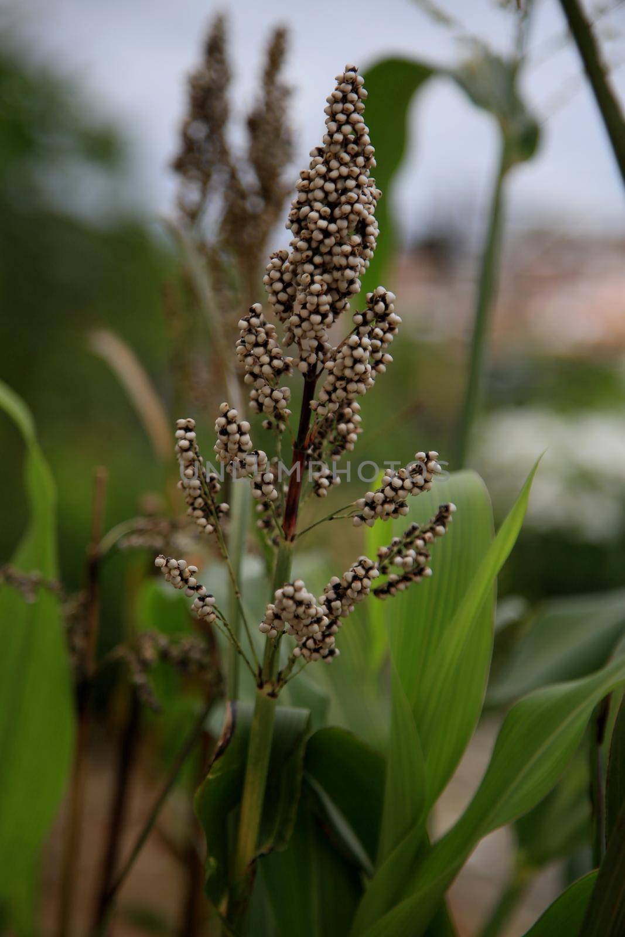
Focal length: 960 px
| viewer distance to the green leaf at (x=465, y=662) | 371 millimeters. |
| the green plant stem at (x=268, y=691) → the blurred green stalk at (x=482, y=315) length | 328 millimeters. |
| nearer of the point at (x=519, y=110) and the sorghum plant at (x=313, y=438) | The sorghum plant at (x=313, y=438). |
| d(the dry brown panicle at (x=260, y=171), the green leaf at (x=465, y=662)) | 305 millimeters. |
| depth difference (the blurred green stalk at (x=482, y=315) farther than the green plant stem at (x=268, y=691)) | 252 millimeters. |
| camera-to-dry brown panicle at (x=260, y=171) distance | 536 millimeters. |
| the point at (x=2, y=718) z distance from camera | 555 millimeters. |
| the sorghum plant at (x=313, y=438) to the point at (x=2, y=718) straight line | 328 millimeters. |
